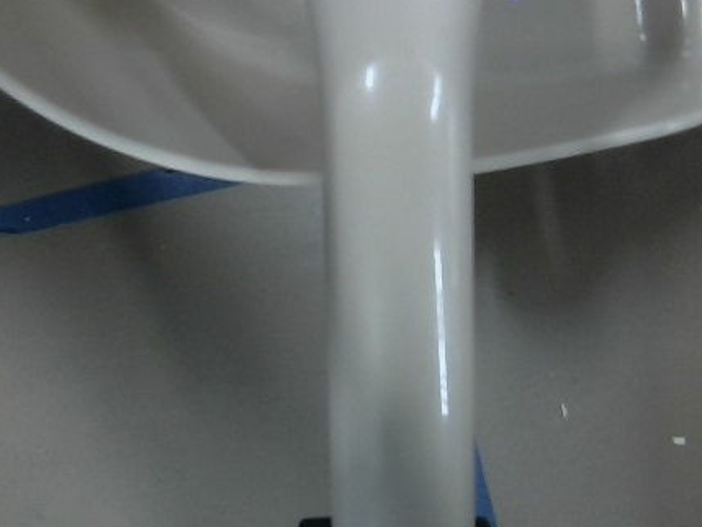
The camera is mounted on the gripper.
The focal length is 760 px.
- Where along the depth axis is the surface at (547, 25), counting from the camera? Roughly is fine.
- 177 millimetres from the camera.
- Where along the depth axis is the surface at (580, 432), counting from the camera? Roughly is fine.
- 221 millimetres from the camera.
- Where along the depth axis is the surface at (519, 153), counting from the camera? Roughly is fine.
- 178 millimetres from the camera.
